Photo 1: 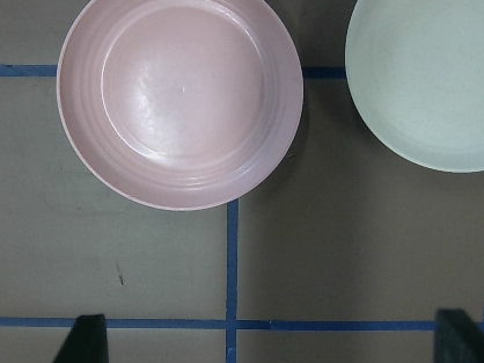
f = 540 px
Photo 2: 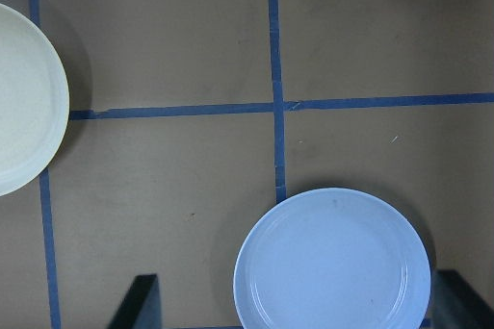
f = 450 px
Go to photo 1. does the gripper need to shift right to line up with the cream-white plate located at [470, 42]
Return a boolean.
true
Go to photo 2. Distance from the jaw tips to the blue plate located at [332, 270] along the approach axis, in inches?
11.9 inches
